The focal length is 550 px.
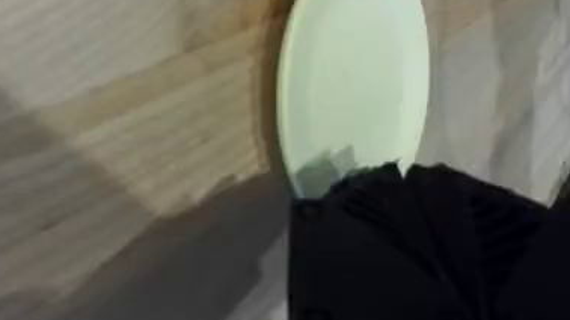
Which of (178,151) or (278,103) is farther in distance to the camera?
(278,103)

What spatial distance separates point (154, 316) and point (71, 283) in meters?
0.031

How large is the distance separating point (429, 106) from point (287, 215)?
5.04 inches

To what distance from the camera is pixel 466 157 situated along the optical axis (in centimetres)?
34.7

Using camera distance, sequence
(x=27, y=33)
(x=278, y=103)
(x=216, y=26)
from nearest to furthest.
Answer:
1. (x=27, y=33)
2. (x=216, y=26)
3. (x=278, y=103)

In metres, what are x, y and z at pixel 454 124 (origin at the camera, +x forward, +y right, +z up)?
(0.323, 0.100, 0.021)

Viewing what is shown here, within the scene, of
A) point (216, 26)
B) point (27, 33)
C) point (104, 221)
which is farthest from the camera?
point (216, 26)

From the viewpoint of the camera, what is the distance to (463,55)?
0.323 meters

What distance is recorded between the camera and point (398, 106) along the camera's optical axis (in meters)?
0.250

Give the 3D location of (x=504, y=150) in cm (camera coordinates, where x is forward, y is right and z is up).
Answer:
(41.3, 16.4, 0.8)

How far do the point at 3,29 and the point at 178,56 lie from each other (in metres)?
0.048

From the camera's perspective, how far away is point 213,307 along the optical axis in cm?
17.6

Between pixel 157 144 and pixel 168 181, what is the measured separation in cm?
1.2

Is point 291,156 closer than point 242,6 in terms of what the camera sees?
No

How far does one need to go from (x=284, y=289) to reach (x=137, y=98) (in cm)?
9.8

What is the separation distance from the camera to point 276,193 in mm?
194

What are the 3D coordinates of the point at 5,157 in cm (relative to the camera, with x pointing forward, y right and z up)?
(11.6, -6.0, 0.1)

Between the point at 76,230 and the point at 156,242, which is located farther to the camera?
the point at 156,242

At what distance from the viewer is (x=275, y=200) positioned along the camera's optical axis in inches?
7.64

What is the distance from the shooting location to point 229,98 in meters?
0.169

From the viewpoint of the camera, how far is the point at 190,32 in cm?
15.2

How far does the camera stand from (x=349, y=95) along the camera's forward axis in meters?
0.217

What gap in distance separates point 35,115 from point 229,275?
8.5 cm
